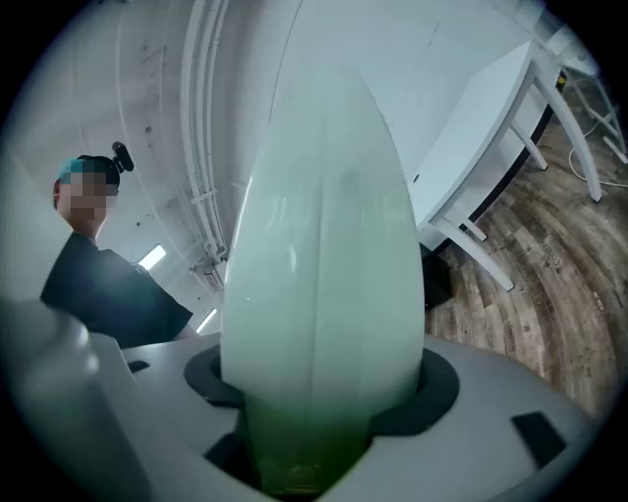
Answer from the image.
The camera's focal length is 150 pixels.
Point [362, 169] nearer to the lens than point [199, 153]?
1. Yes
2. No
1

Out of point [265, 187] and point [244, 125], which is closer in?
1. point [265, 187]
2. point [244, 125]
1

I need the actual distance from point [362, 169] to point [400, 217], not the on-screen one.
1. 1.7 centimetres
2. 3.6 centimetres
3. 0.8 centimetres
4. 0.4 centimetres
2

